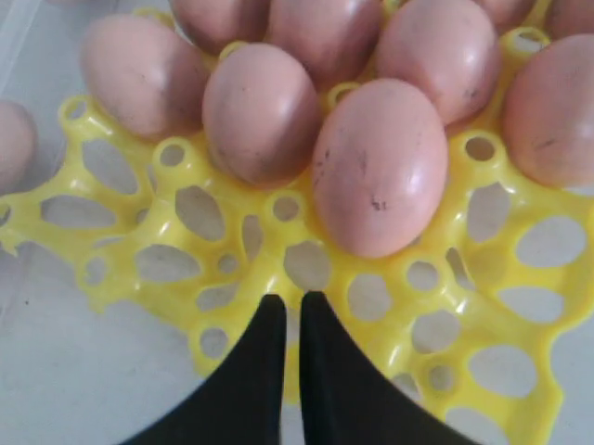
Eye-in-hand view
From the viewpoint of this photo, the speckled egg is 5.2 in away.
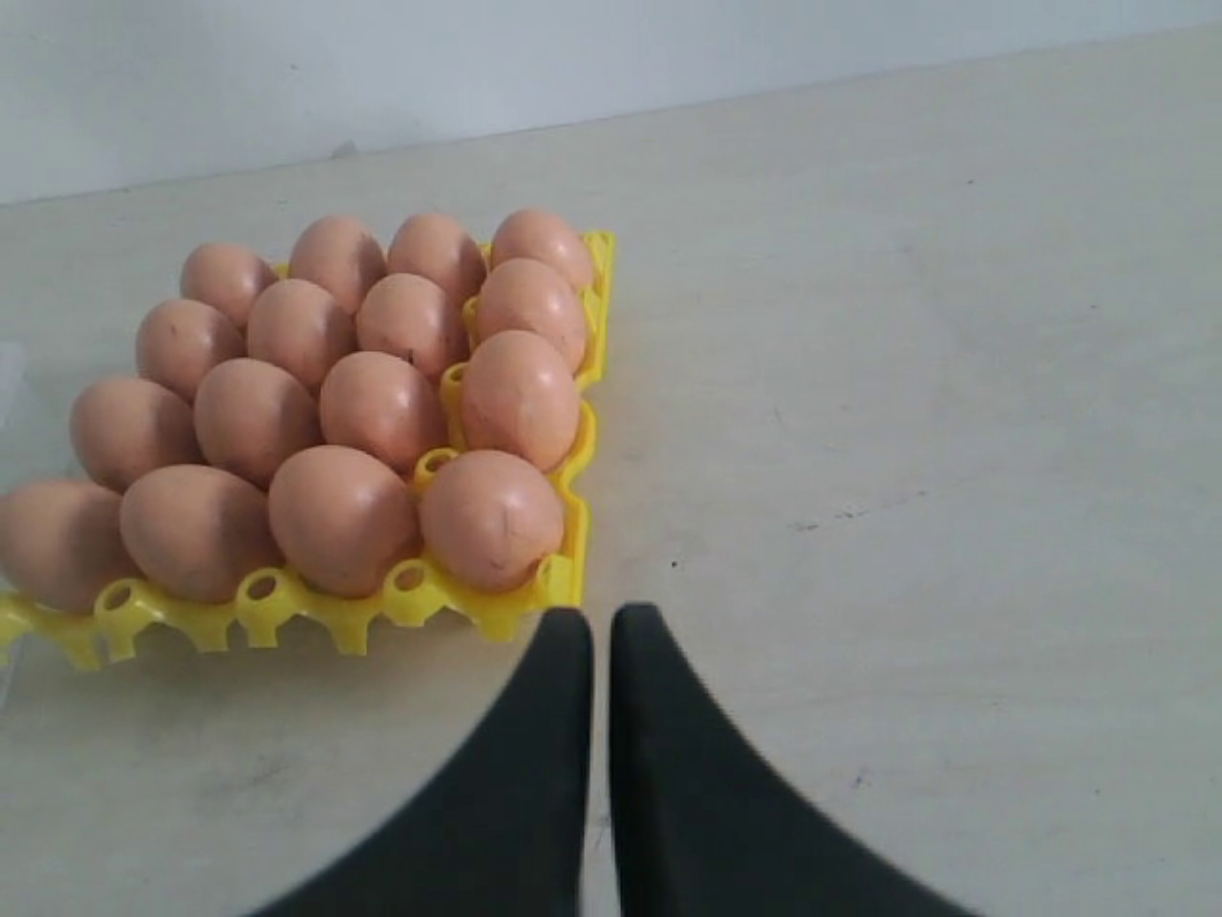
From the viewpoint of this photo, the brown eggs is 11.1 in away.
